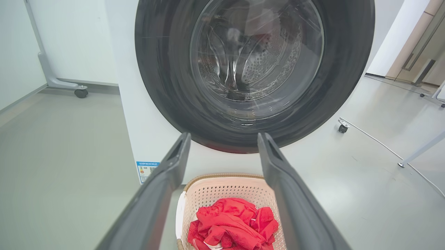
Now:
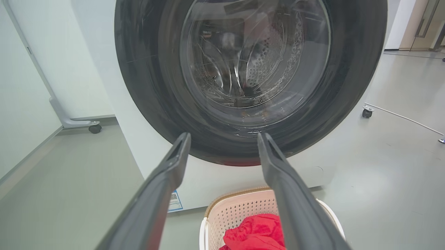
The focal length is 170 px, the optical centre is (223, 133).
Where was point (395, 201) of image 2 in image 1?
[349, 207]
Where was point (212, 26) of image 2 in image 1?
[223, 19]
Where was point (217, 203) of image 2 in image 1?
[196, 182]
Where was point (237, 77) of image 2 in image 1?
[234, 71]
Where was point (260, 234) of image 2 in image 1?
[230, 214]
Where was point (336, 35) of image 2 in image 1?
[327, 53]
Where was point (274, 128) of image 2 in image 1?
[262, 123]
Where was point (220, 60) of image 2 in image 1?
[222, 53]
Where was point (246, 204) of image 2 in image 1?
[222, 187]
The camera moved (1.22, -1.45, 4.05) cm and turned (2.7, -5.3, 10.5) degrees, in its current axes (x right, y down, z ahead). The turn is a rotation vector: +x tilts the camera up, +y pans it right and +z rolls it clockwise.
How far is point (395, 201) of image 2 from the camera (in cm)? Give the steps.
Same point in image 1: (349, 207)
Lens distortion: too large to triangulate
Depth by eye ≈ 60.1 cm
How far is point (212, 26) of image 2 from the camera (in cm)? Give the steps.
Same point in image 1: (223, 19)
Lens distortion: small
With the camera's turn undone = (223, 19) rotated by (-2.7, 5.3, -10.5) degrees = (219, 31)
Shift in x = 219 − 212 = 7 px, too small to triangulate
Depth by eye ≈ 30.9 cm
